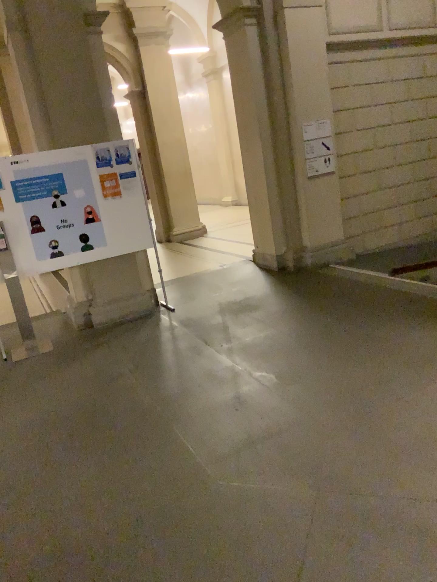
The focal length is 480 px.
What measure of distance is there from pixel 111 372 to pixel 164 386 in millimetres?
644

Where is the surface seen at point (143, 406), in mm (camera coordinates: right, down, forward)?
(-520, 860, 3387)

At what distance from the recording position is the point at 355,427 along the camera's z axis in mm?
2725

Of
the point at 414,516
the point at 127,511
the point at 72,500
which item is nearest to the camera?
the point at 414,516

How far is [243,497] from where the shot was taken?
7.58 ft

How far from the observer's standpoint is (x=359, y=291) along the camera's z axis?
4969mm

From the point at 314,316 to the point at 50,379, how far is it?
244 cm

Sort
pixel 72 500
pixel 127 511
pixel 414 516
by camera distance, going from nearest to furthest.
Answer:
pixel 414 516
pixel 127 511
pixel 72 500

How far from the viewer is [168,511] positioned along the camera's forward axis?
91.0 inches

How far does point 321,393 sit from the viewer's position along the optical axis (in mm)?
3164

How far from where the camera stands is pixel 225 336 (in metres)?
4.44

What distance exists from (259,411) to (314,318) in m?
1.63

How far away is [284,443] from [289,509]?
1.70ft

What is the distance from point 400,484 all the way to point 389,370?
1.17m

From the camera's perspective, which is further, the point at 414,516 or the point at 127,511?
the point at 127,511

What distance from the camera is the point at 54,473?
2.79m

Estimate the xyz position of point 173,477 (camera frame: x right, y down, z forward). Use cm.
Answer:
(-24, 102, 256)

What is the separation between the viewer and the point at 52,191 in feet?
16.3

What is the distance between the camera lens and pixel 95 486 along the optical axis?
8.52 ft

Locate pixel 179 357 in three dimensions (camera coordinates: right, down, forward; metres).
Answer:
(-0.32, 0.62, 4.16)

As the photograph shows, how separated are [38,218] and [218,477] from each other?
3.51 metres

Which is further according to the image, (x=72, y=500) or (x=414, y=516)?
(x=72, y=500)
